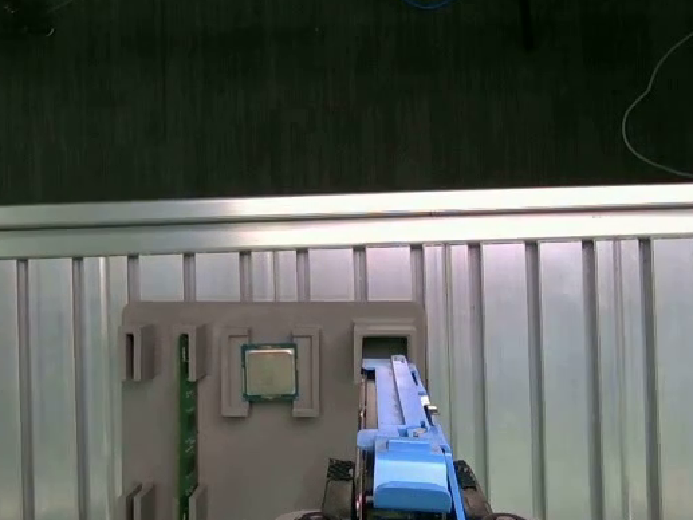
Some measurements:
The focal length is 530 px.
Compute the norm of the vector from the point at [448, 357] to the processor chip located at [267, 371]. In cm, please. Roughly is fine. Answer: They're about 12 cm apart.
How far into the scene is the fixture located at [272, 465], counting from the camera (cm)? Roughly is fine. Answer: 36 cm from the camera.
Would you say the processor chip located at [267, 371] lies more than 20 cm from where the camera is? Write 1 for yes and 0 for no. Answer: 1
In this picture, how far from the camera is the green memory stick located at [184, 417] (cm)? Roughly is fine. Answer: The depth is 35 cm.
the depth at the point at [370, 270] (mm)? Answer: Its depth is about 367 mm.
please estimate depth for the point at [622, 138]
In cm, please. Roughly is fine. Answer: The camera is 117 cm from the point at [622, 138].
